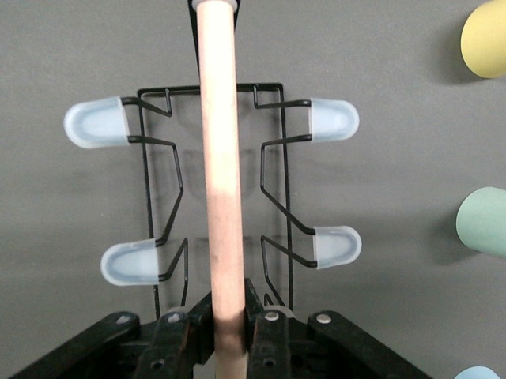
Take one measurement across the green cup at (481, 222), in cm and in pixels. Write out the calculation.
Actual span ~ 7.1 cm
Opposite edges: (481, 189), (481, 251)
Apparent span = 251 - 189 = 62 px
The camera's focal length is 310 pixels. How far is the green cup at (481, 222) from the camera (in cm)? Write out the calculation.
Distance from the camera = focal length * actual span / apparent span = 310 * 7.1 / 62 = 35.5 cm
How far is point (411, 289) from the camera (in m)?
0.360
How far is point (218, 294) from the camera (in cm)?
12.7
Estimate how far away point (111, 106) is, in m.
0.130
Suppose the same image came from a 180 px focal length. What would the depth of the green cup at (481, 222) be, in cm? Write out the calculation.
Distance from the camera = focal length * actual span / apparent span = 180 * 7.1 / 62 = 20.6 cm
